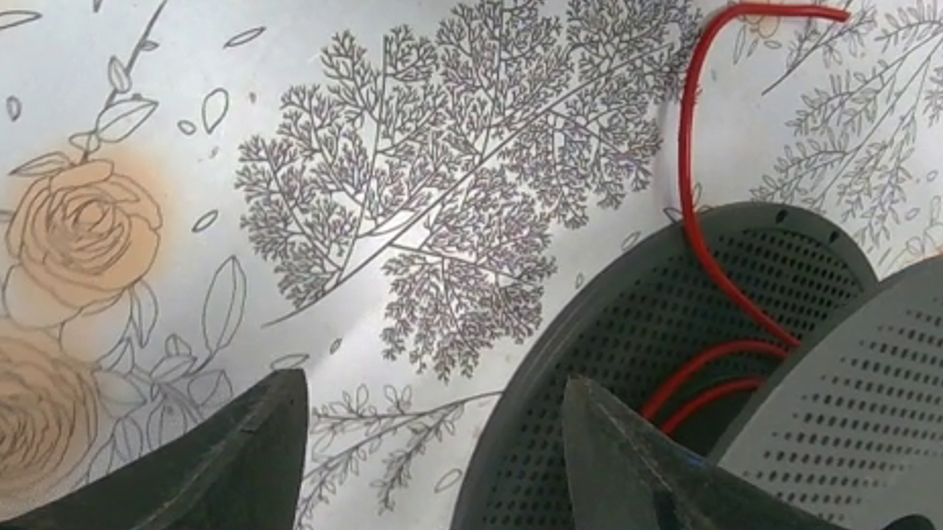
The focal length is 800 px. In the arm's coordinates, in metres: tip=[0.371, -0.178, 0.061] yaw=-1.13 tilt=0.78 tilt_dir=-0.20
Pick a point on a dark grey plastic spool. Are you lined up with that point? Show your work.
Dark grey plastic spool: pixel (650, 310)
Where the gripper would land if it went straight down: (345, 331)
Error right in the picture ~ 0.092 m
Error up in the picture ~ -0.007 m (measured in the arm's xy plane; from this camera angle, the point appears above the landing spot)
Picture right, in the arm's axes = (cos(yaw), sin(yaw)) = (cos(-1.13), sin(-1.13)) = (0.427, -0.904)
Picture up, in the arm's axes = (-sin(yaw), cos(yaw)) = (0.904, 0.427)
Move = error right * picture right + error up * picture up = 0.092 * (0.427, -0.904) + (-0.007) * (0.904, 0.427) = (0.033, -0.086) m
Target = tip + move = (0.371, -0.178) + (0.033, -0.086) = (0.404, -0.264) m
Distance to move = sqrt(0.033**2 + (-0.086)**2) = 0.092 m
Lined up (within 0.02 m)? 0.092 >= 0.02, so no
